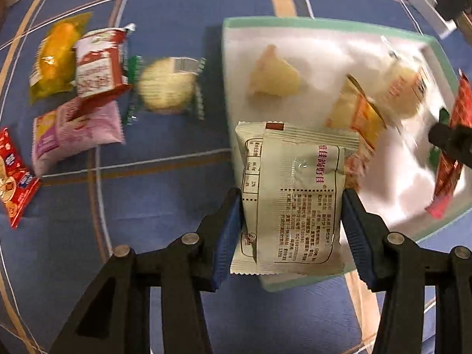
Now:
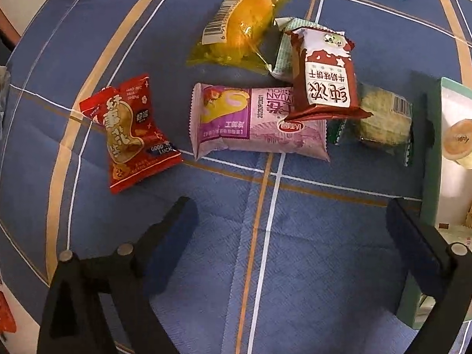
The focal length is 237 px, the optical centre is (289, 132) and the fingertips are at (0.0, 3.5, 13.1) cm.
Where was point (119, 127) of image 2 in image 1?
out of view
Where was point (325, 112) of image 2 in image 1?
[93, 101]
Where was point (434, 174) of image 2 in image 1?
[227, 117]
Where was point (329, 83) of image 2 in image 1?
[94, 76]
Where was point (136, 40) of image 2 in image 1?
[5, 100]
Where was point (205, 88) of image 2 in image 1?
[37, 119]
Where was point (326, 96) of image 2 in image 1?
[92, 88]
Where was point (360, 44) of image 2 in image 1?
[155, 26]
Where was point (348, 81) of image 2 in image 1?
[112, 66]
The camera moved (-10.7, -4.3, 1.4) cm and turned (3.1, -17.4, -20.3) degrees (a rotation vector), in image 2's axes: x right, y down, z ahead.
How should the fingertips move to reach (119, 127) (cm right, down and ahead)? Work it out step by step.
Match in image 1: out of view, so can't triangulate
Estimated depth: about 14.0 cm
Right of the camera: about -12.4 cm
Down from the camera: about -0.4 cm
From the fingertips = (right, down, depth) - fingertips = (-12.4, -0.4, 14.0) - (0.0, 3.5, 13.1) = (-12.4, -3.9, 0.9) cm
Would the fingertips close on that exact spot? no
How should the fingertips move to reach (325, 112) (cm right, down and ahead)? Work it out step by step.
Match in image 1: (93, 101)
Lens distortion: too large to triangulate
Estimated depth: about 15.2 cm
Right of the camera = (x - centre x) * depth / focal length = (325 - 289) * 15.2 / 237 = 2.3 cm
Down from the camera = (y - centre y) * depth / focal length = (112 - 132) * 15.2 / 237 = -1.3 cm
From the fingertips = (right, down, depth) - fingertips = (2.3, -1.3, 15.2) - (0.0, 3.5, 13.1) = (2.3, -4.8, 2.1) cm
Would the fingertips close on that exact spot? no
